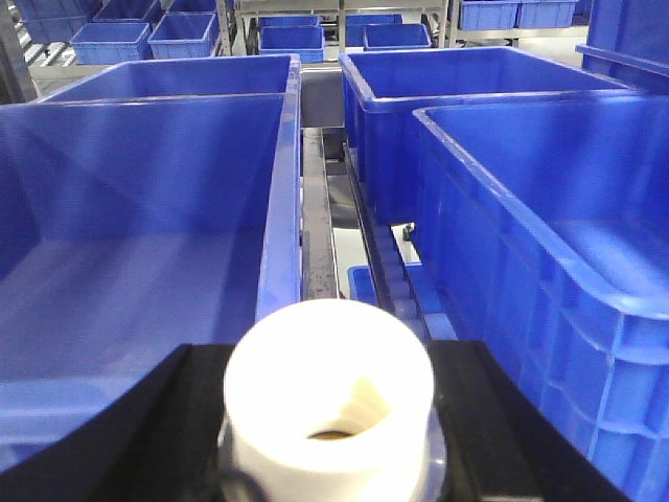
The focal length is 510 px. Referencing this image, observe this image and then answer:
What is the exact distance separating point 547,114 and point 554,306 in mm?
377

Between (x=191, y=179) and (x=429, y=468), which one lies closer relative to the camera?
(x=429, y=468)

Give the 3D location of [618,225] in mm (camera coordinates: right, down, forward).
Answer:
(375, -3, 646)

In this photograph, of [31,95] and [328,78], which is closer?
[31,95]

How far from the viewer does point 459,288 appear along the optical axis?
469 millimetres

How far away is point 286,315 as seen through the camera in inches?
3.84

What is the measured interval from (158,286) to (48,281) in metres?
0.124

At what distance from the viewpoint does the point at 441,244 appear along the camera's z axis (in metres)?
0.513

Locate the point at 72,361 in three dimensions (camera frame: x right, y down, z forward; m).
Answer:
(-0.215, 0.116, 0.444)

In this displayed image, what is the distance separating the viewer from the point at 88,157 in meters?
0.596

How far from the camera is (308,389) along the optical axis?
96 mm

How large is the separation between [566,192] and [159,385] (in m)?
0.640

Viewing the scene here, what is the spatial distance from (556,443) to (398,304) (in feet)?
1.381

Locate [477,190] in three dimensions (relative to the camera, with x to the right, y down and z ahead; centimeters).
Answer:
(11.9, -2.8, 38.8)

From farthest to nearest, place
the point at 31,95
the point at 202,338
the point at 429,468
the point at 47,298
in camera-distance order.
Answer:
1. the point at 31,95
2. the point at 47,298
3. the point at 202,338
4. the point at 429,468

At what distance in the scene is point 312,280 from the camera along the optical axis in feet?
1.737

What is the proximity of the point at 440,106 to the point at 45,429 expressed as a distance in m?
0.538

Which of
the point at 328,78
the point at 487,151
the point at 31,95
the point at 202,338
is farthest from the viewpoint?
the point at 328,78

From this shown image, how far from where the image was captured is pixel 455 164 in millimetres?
437

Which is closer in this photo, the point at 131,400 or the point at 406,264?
the point at 131,400

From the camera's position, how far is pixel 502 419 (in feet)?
0.266

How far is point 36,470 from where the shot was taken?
0.223 ft
